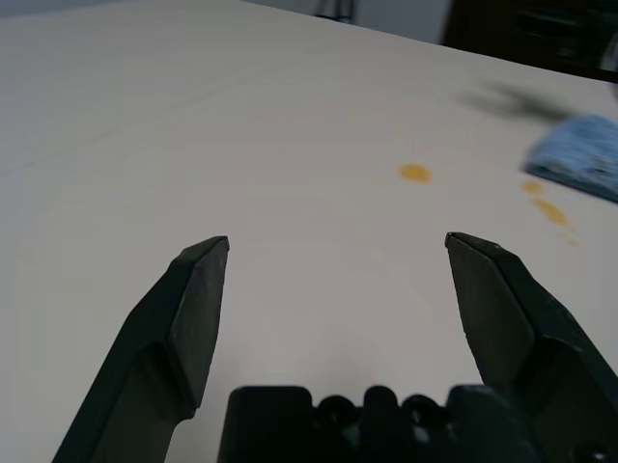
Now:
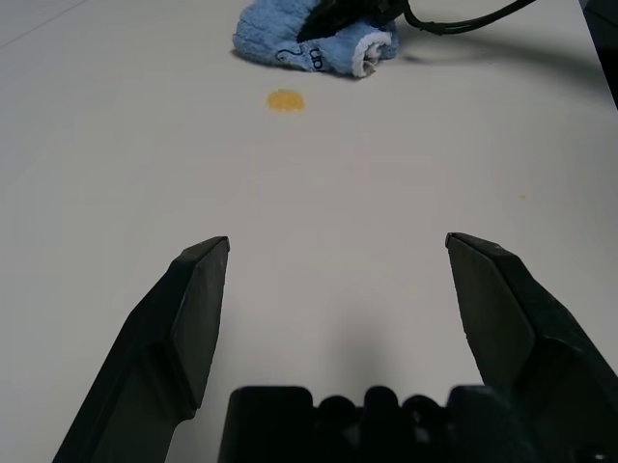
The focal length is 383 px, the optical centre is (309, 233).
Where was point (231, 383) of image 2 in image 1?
hidden
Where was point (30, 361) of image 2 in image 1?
hidden
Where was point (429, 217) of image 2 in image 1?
hidden
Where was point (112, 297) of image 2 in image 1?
[252, 309]
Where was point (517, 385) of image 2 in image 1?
on the gripper
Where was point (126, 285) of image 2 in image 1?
[265, 302]
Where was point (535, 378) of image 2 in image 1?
on the gripper
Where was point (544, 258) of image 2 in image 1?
out of view
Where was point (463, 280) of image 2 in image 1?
on the gripper
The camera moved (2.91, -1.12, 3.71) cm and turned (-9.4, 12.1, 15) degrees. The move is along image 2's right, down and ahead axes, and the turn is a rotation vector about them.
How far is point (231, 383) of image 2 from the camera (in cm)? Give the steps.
In image 1: hidden, so can't triangulate
Estimated depth ≈ 18.9 cm
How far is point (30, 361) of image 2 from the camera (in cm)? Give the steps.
In image 1: hidden, so can't triangulate
Estimated depth ≈ 19.0 cm
